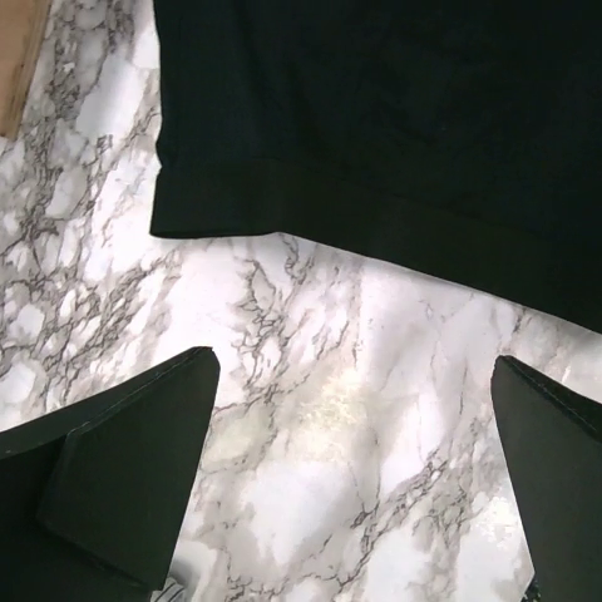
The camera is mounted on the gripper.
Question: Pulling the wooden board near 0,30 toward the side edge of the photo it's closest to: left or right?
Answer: left

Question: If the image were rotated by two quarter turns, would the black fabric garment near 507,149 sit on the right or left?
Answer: left

